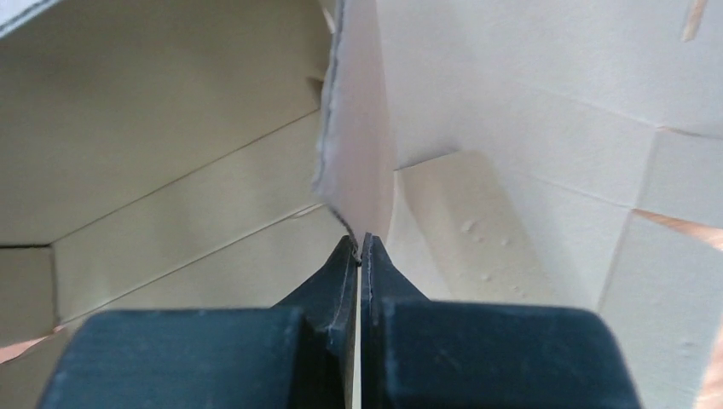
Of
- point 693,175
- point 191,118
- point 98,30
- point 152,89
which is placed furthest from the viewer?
point 693,175

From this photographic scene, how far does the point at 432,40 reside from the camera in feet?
0.835

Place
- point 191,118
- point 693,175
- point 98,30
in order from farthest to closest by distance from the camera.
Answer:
point 693,175 → point 191,118 → point 98,30

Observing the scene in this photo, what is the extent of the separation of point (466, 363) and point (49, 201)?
0.266m

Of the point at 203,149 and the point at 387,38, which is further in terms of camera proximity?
the point at 387,38

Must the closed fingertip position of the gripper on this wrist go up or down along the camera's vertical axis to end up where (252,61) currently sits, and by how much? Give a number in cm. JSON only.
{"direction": "up", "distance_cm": 8.5}

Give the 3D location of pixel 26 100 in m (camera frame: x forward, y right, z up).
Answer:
(0.142, -0.130, 0.040)

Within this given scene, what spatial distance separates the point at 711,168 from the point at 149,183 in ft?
1.208

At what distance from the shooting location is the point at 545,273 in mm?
238

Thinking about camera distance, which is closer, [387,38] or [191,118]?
[191,118]

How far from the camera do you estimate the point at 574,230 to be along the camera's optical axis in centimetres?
23.9

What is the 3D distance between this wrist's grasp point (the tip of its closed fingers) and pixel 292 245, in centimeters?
10.9

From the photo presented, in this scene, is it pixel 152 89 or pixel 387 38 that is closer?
pixel 152 89

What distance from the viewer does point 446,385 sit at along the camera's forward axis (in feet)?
0.097

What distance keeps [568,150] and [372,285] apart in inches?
8.29

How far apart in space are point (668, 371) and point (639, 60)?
0.667ft

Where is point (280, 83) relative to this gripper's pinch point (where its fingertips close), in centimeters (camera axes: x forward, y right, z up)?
(5.3, -3.7, 8.4)

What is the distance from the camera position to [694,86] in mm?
239

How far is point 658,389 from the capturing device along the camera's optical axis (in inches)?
8.96

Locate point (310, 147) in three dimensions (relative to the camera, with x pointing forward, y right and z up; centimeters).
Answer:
(25.5, -3.3, 3.8)

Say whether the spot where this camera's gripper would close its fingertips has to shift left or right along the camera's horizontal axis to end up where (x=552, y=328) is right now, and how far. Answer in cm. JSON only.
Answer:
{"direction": "right", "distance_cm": 2.3}

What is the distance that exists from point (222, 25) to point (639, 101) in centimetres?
26.0

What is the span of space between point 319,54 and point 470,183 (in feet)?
0.421

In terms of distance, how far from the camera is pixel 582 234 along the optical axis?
238mm

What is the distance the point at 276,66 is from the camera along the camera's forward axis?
7.33 inches

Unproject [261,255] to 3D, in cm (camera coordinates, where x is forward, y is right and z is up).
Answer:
(25.1, -6.6, -3.6)

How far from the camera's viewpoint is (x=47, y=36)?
4.76 inches
